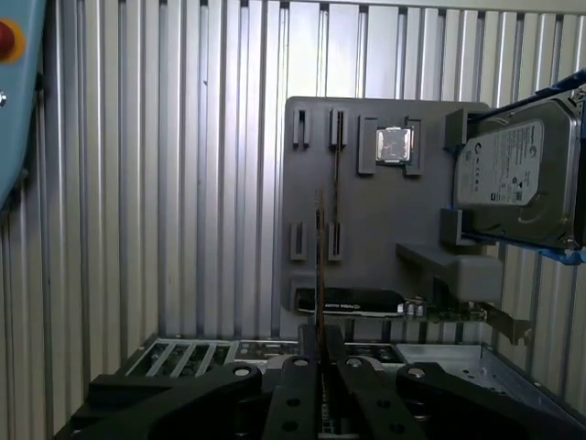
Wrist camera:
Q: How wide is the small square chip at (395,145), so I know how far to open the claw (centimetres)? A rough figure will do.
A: 3 cm
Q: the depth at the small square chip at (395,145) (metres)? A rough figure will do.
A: 0.35 m
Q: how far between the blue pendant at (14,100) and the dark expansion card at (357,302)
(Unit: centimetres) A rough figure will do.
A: 35 cm
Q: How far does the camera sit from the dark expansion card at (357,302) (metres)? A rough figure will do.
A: 0.30 m
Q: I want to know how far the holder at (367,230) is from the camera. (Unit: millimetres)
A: 364 mm
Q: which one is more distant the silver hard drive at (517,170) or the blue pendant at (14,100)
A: the blue pendant
